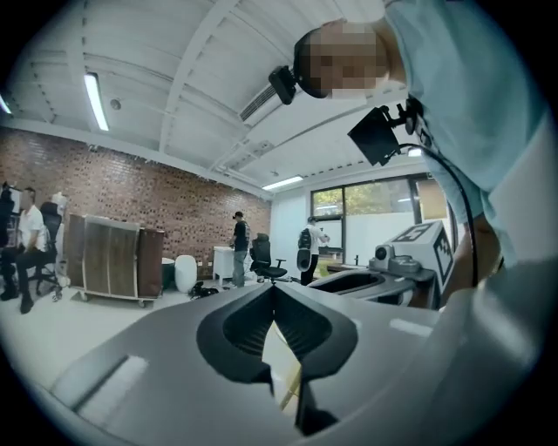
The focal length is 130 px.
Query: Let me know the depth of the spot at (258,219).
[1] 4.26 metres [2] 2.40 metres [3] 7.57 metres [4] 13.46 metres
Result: 1
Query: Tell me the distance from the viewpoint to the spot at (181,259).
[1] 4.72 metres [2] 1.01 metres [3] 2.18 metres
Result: 3
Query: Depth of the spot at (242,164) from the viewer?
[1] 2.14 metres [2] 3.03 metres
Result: 2
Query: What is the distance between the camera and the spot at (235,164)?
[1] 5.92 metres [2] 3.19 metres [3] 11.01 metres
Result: 2
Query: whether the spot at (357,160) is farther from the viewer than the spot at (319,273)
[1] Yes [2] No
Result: 2
